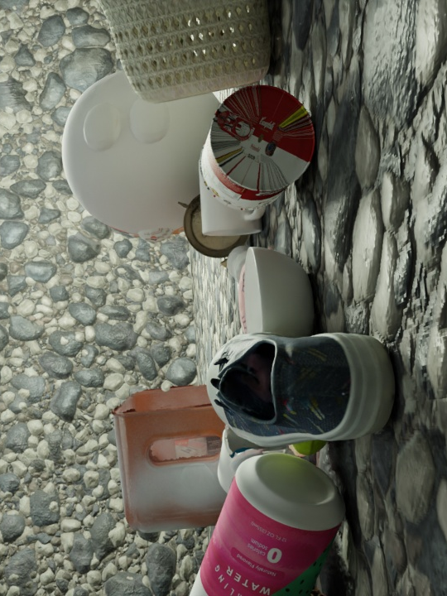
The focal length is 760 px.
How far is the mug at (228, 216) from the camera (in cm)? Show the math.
Edges: (199, 161), (260, 231)
True size: about 11.2 cm
Size in pixels = sqrt((260 - 199)^2 + (231 - 161)^2) = 93 px
Depth = focal length * true size / size in pixels = 760 * 11.2 / 93 = 91.5 cm
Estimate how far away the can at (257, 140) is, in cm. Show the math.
Edges: (257, 85), (257, 210)
True size: about 10.9 cm
Size in pixels = 210 - 85 = 125 px
Depth = focal length * true size / size in pixels = 760 * 10.9 / 125 = 66.3 cm
